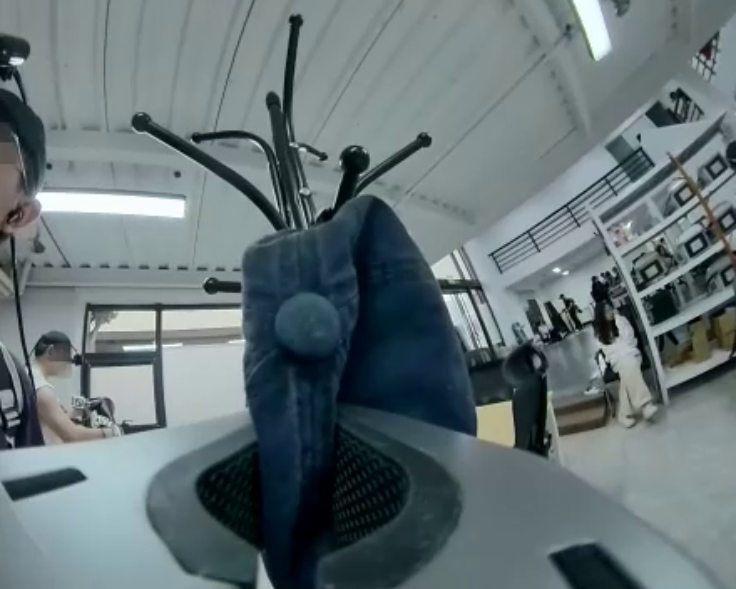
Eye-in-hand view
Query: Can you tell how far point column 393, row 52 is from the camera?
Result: Roughly 1.20 m.
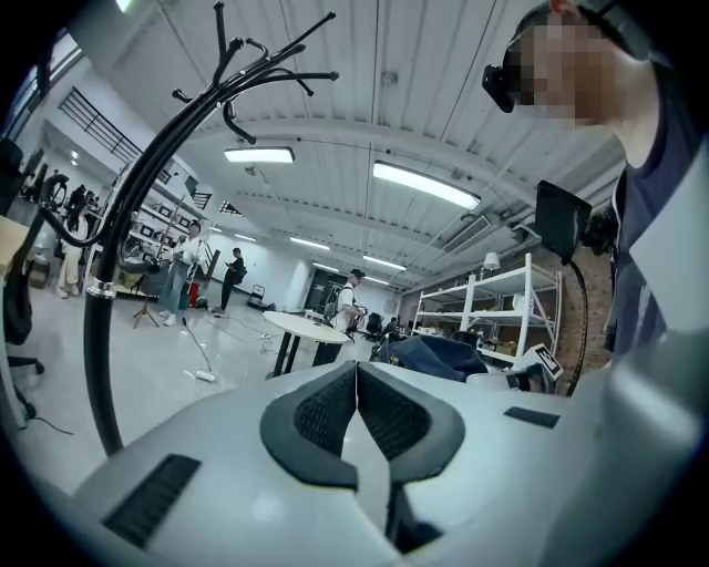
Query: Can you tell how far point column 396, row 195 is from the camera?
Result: Roughly 2.31 m.
